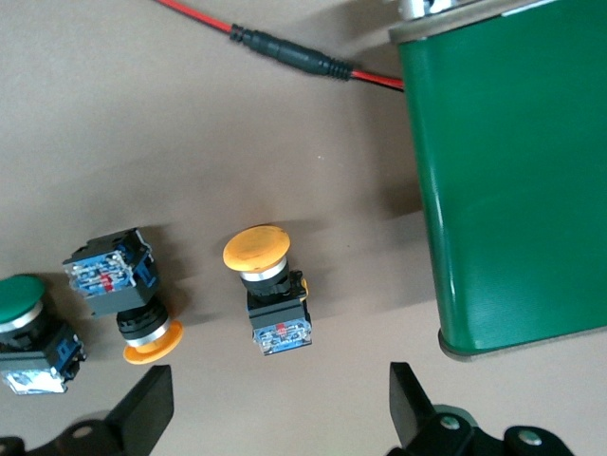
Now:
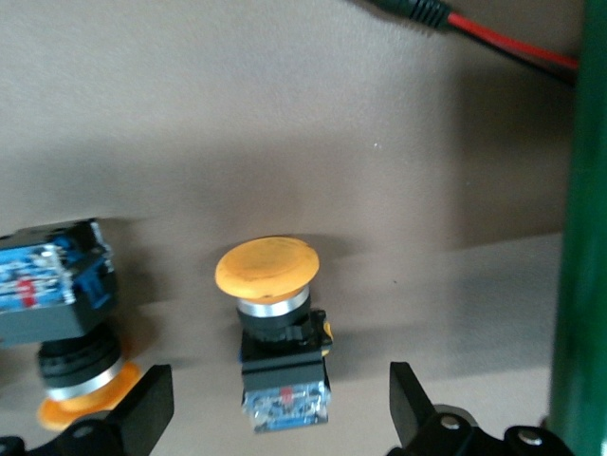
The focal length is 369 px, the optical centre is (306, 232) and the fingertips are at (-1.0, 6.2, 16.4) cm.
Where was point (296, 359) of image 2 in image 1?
[283, 305]
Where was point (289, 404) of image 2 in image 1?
[284, 334]
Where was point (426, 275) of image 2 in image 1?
[369, 239]
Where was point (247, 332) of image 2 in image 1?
[249, 291]
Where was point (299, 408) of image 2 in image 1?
[291, 336]
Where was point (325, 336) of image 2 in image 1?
[301, 288]
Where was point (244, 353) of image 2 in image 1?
[249, 305]
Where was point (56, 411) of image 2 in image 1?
[134, 353]
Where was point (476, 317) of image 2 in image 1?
[410, 265]
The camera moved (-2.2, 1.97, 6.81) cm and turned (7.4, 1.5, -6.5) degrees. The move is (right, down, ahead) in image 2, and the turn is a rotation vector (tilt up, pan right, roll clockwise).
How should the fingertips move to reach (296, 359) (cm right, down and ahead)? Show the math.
Same point in image 1: (283, 305)
Lens distortion: small
Corrected for the turn = (283, 305) rotated by (-7.4, -1.5, 6.5) degrees = (261, 352)
Shift in x = 261 - 296 = -35 px
Pixels from centre = 261 - 306 = -45 px
Depth = (focal length * move right - pixels from centre * move ahead) / shift = (369 * (-2.2) - (-45) * 6.81) / (-35) = (-811.8 - (-306.45)) / (-35) = -505.35 / (-35) = 14.4 cm
Right of the camera = (x - centre x) * depth / focal length = (296 - 306) * 14.4 / 369 = -0.4 cm
Down from the camera = (y - centre y) * depth / focal length = (359 - 232) * 14.4 / 369 = 5.0 cm
From the fingertips = (right, down, depth) - fingertips = (-0.4, 5.0, 14.4) - (-1.0, 6.2, 16.4) = (0.6, -1.2, -2.0) cm
Is that point where the fingertips would close? maybe
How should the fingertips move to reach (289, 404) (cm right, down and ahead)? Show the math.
Same point in image 1: (284, 334)
Lens distortion: small
Corrected for the turn = (284, 334) rotated by (-7.4, -1.5, 6.5) degrees = (258, 384)
Shift in x = 258 - 289 = -31 px
Pixels from centre = 258 - 306 = -48 px
Depth = (focal length * move right - pixels from centre * move ahead) / shift = (369 * (-2.2) - (-48) * 6.81) / (-31) = (-811.8 - (-326.88)) / (-31) = -484.92 / (-31) = 15.6 cm
Right of the camera = (x - centre x) * depth / focal length = (289 - 306) * 15.6 / 369 = -0.7 cm
Down from the camera = (y - centre y) * depth / focal length = (404 - 232) * 15.6 / 369 = 7.3 cm
From the fingertips = (right, down, depth) - fingertips = (-0.7, 7.3, 15.6) - (-1.0, 6.2, 16.4) = (0.3, 1.1, -0.8) cm
Is that point where the fingertips would close? maybe
